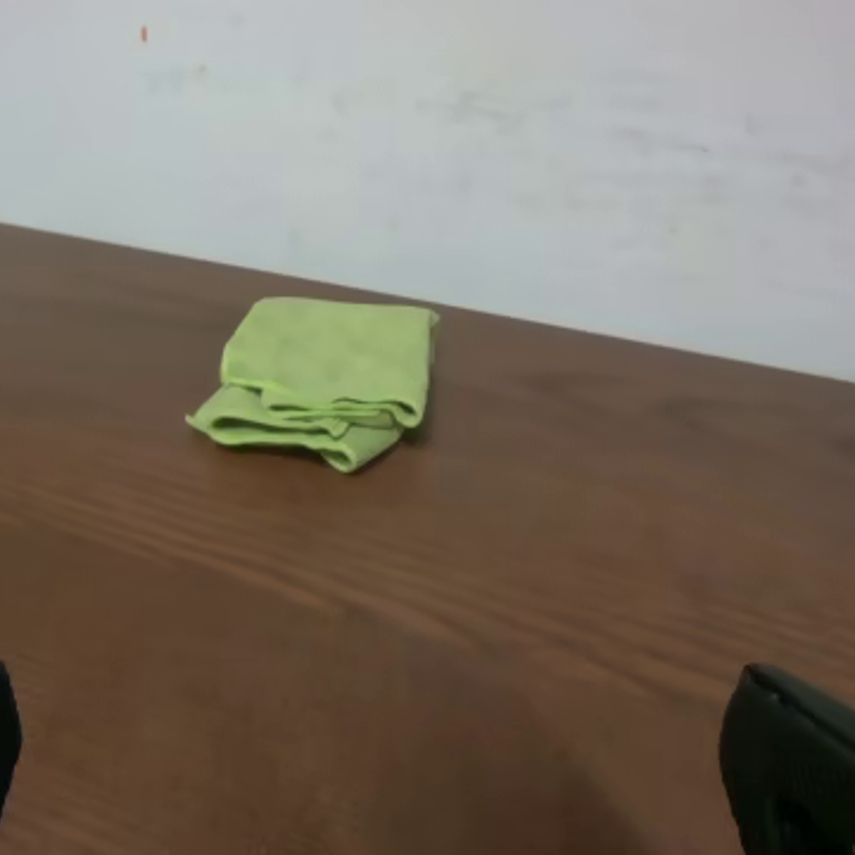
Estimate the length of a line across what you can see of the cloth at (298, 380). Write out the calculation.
True size ≈ 12.1 cm
Opposite edges: (219, 372), (427, 394)
Size in pixels = √((427 − 219)² + (394 − 372)²) = 209 px
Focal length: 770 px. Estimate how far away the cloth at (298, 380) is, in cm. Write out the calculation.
Depth = focal length × true size / size in pixels = 770 × 12.1 / 209 = 44.6 cm
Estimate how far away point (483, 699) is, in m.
0.304
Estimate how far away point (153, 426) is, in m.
0.451
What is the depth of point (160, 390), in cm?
48.6
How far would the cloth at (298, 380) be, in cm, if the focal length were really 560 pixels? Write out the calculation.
Depth = focal length × true size / size in pixels = 560 × 12.1 / 209 = 32.4 cm
